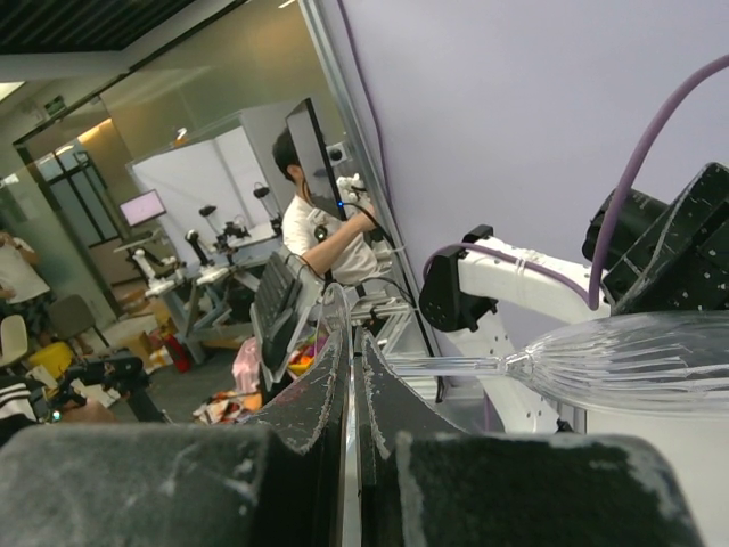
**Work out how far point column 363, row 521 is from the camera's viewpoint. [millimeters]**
68 millimeters

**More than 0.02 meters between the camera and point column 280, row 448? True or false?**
True

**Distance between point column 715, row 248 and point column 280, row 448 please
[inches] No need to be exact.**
13 inches

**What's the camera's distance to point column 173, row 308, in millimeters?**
3528 millimeters

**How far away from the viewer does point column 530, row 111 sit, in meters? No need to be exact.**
0.72 meters

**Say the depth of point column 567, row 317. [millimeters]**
458 millimeters

